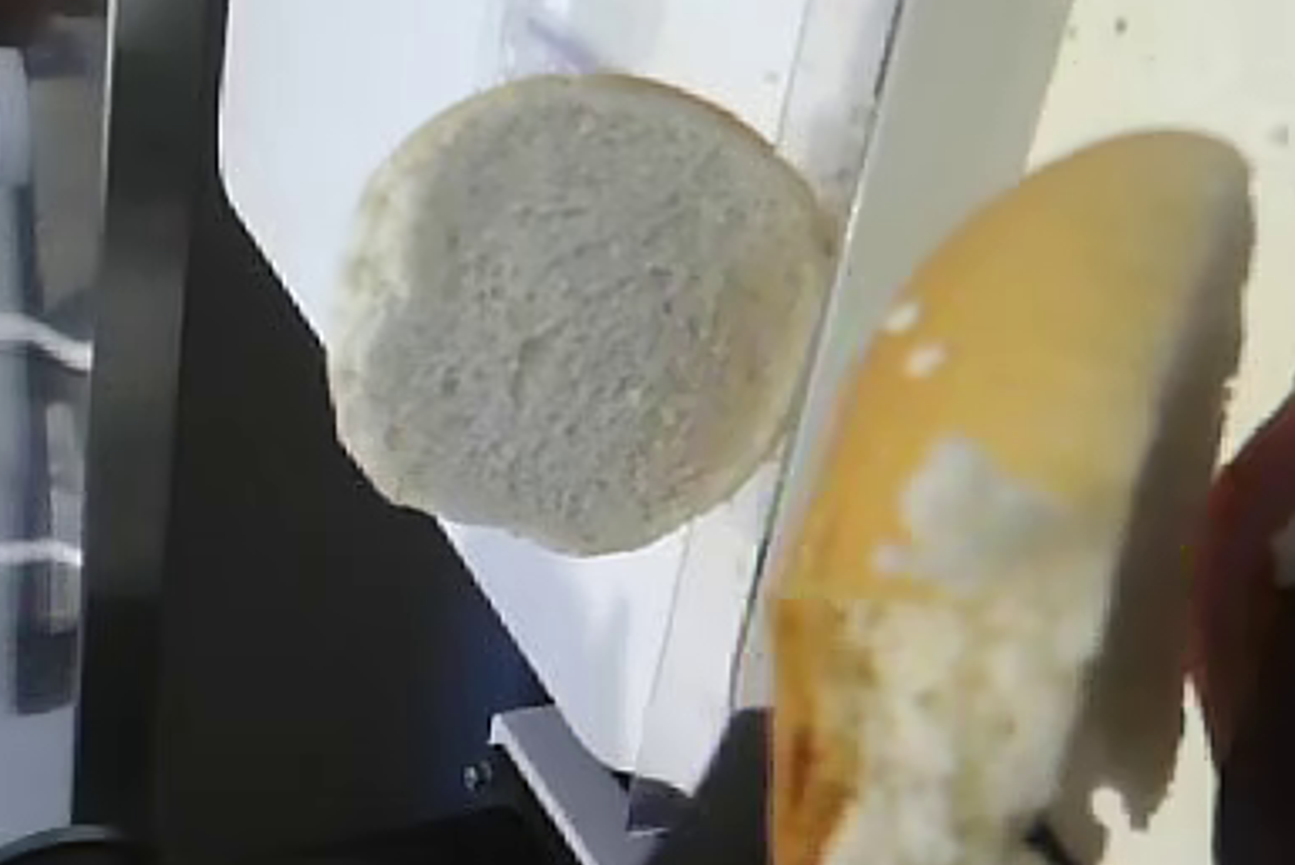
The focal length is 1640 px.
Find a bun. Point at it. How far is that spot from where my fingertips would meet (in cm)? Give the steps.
Where the fingertips would meet: at (864, 841), depth ≈ 11.9 cm
Bun: at (583, 284), depth ≈ 27.4 cm
Ahead = object depth − fingertip depth = 27.4 − 11.9 = 15.5 cm
Right of the fingertips ≈ -4.7 cm
Down from the fingertips ≈ -5.0 cm
Distance = √(ahead² + right² + down²) = √(15.5² + (-4.7)² + (-5.0)²) = 17.0 cm
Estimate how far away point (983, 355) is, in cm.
8.5
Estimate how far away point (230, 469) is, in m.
0.779
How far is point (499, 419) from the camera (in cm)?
27.8
